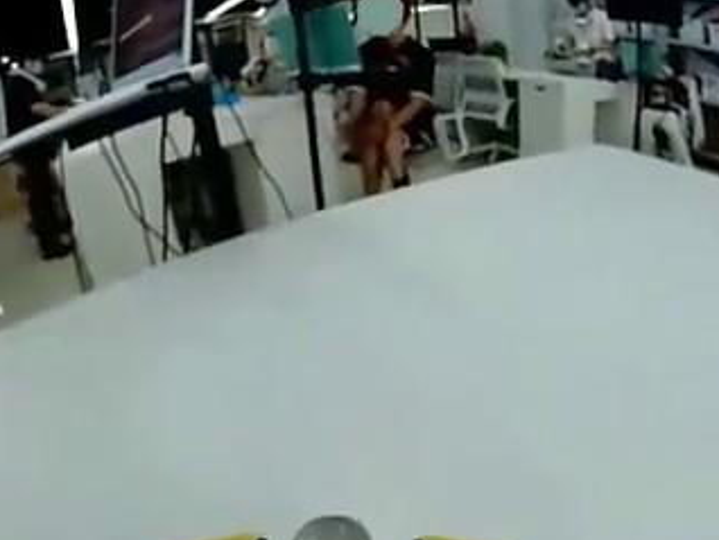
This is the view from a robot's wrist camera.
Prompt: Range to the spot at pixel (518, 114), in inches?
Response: 129.3 in

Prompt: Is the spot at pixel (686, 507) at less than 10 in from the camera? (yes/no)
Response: Yes

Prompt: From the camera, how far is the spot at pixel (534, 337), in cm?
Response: 28.5 cm

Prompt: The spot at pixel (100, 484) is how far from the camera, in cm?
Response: 19.6 cm

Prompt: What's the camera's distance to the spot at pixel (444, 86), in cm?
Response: 230.4 cm

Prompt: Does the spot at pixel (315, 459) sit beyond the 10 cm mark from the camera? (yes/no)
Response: Yes

